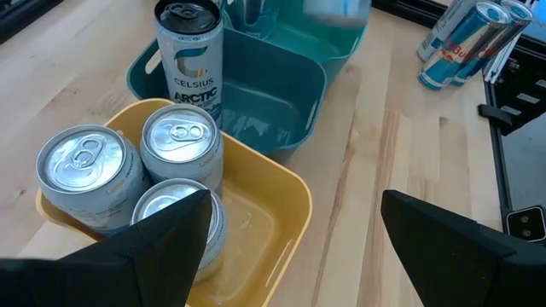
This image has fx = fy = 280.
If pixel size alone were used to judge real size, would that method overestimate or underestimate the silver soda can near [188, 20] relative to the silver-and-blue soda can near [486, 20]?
overestimate

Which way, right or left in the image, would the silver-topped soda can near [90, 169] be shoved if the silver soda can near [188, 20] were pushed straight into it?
left

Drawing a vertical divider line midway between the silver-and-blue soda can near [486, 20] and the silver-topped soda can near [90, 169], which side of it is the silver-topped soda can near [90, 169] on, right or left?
left

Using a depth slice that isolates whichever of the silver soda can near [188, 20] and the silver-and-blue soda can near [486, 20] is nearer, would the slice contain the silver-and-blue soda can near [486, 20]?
no

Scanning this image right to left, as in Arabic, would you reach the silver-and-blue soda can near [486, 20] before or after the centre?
before

